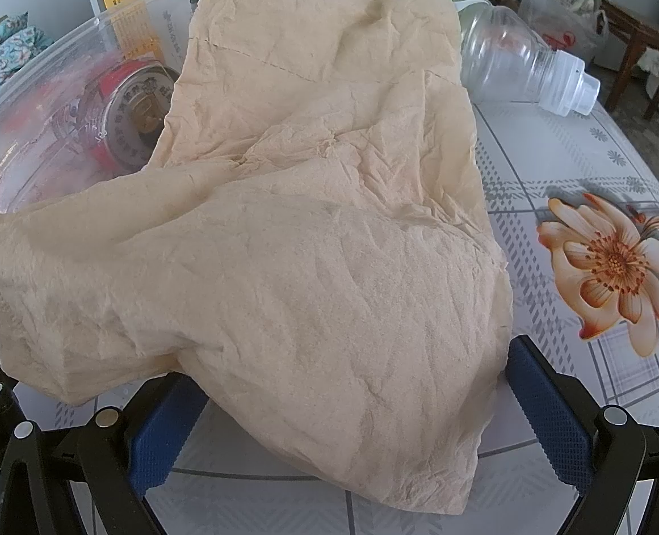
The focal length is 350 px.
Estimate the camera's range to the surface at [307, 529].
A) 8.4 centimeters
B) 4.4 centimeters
A)
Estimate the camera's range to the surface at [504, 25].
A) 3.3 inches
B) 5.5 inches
B)
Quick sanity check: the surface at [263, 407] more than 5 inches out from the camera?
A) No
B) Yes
A)
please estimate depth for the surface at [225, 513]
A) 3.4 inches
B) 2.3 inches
A)
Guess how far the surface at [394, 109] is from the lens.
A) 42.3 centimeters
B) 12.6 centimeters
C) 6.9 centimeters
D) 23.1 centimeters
B)
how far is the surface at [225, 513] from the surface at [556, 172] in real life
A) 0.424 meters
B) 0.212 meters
B)
